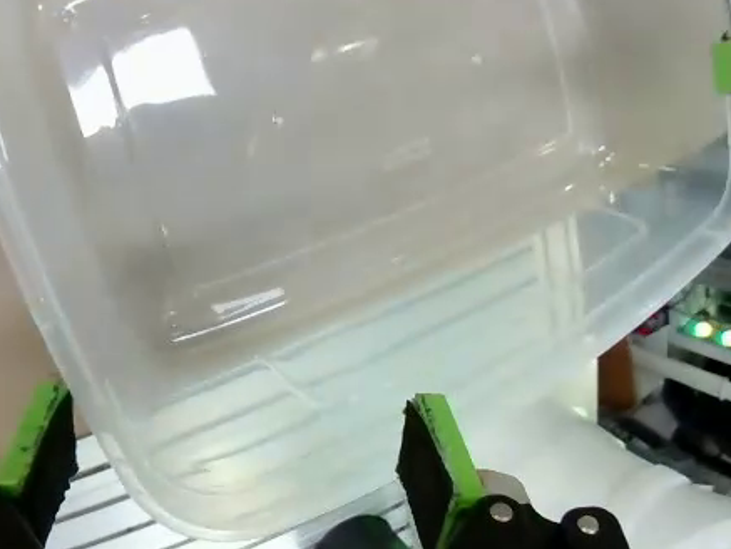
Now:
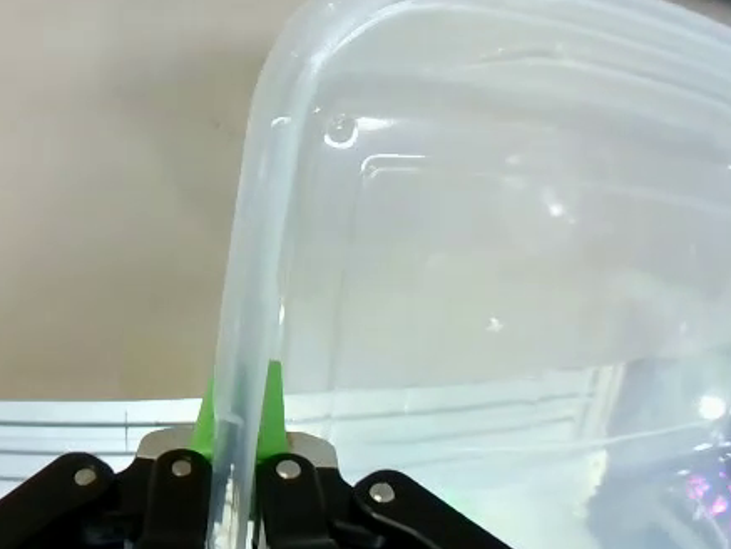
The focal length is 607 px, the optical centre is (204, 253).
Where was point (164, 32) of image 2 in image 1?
out of view
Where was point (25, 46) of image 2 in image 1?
out of view
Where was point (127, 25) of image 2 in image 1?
out of view
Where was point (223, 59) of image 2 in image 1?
out of view
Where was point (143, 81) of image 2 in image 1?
out of view
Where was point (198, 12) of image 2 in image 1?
out of view
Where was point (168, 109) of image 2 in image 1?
out of view
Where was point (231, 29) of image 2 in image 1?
out of view
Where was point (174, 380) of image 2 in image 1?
out of view
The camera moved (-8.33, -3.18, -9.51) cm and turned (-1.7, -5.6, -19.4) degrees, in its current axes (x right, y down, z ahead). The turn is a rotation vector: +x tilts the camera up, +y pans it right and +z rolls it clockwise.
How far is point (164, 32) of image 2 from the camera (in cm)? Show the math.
In image 1: out of view, so can't triangulate
Depth by eye ≈ 29.5 cm
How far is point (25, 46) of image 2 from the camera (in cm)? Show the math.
In image 1: out of view, so can't triangulate
Depth by eye ≈ 29.1 cm
